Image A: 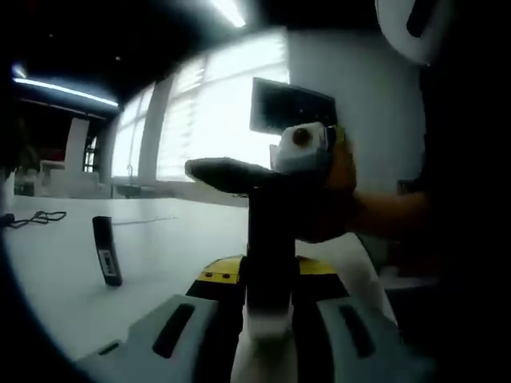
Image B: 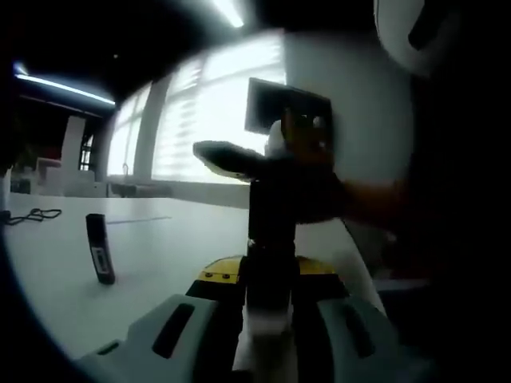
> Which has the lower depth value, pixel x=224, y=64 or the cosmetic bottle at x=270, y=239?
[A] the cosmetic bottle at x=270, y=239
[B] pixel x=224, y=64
A
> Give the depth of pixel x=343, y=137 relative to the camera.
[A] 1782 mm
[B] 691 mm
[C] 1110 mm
C
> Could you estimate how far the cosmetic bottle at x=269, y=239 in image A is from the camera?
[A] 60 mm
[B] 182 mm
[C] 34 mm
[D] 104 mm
D
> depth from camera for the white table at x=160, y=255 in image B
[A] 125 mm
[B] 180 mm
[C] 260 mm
C
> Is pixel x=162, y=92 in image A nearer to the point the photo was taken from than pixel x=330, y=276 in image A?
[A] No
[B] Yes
A
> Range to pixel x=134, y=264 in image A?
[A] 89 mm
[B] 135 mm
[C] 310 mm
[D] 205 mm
D
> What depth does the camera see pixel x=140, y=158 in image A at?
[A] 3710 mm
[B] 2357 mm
B
